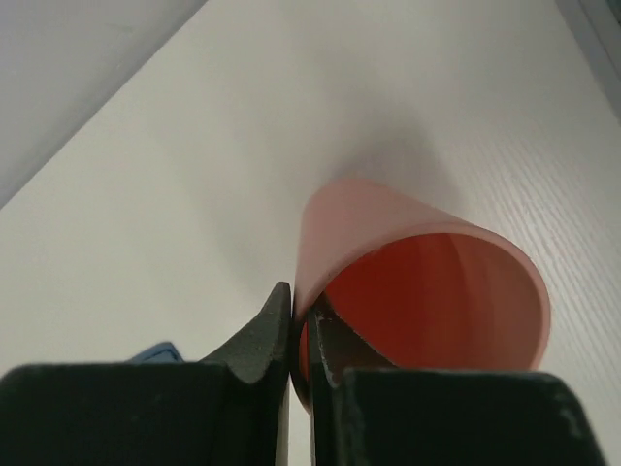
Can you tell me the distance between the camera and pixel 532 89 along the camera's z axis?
200 millimetres

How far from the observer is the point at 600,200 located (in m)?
0.200

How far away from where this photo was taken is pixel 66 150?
32.3 centimetres

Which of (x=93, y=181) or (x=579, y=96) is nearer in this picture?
(x=579, y=96)

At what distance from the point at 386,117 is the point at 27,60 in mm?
223

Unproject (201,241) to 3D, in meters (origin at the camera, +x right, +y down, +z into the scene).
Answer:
(-0.085, 0.004, 0.295)

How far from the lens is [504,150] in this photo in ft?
0.692

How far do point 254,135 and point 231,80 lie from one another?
0.040 meters

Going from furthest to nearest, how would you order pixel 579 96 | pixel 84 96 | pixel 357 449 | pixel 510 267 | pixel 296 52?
pixel 84 96, pixel 296 52, pixel 579 96, pixel 510 267, pixel 357 449

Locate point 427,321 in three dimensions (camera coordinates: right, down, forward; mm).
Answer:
(55, 40, 178)

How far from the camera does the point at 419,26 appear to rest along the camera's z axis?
0.211 meters

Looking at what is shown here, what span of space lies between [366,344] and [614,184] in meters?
0.190

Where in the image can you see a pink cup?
(388, 223)

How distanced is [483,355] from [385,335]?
1.84 inches

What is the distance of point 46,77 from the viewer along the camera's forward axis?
0.252 m

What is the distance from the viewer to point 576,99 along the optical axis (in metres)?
0.194

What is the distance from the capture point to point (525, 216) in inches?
8.44

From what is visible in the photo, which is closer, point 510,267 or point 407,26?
point 510,267
